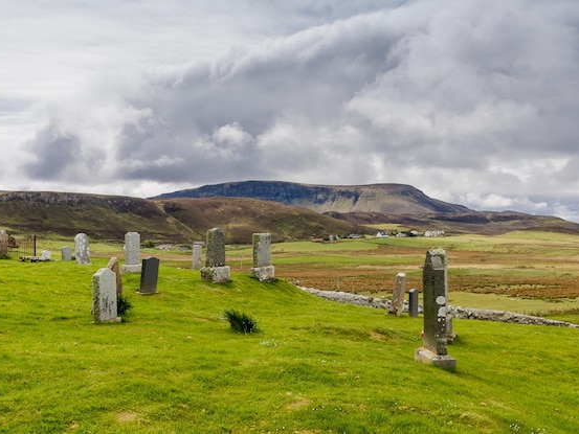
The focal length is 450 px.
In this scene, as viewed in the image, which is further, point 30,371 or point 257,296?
point 257,296

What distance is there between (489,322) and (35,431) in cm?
2920

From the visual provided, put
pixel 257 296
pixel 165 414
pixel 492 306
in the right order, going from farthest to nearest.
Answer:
pixel 492 306 > pixel 257 296 > pixel 165 414

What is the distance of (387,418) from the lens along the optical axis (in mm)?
10225

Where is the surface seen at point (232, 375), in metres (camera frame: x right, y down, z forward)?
(-1.55, 4.37, 12.33)

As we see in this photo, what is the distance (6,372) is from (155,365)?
3.69m

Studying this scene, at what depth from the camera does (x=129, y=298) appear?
920 inches

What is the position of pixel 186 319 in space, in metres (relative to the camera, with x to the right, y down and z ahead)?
(-4.58, 4.59, 20.03)

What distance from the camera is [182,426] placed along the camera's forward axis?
31.3ft

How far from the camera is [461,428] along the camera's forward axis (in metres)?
10.1

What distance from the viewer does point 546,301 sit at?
4826 cm

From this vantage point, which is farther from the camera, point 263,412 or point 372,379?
point 372,379

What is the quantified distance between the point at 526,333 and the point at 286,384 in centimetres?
1973

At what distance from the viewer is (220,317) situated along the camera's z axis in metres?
21.2

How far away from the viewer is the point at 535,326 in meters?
29.5

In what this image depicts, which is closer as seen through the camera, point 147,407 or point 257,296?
point 147,407

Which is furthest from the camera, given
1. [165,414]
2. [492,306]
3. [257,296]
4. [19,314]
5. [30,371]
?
[492,306]

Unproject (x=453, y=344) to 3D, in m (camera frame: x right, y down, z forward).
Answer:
(7.59, 5.91, 20.88)

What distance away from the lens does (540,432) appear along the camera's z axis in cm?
1089

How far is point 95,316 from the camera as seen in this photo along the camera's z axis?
706 inches

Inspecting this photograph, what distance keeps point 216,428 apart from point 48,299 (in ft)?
50.0

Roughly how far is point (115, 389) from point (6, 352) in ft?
15.2

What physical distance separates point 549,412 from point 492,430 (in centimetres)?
390
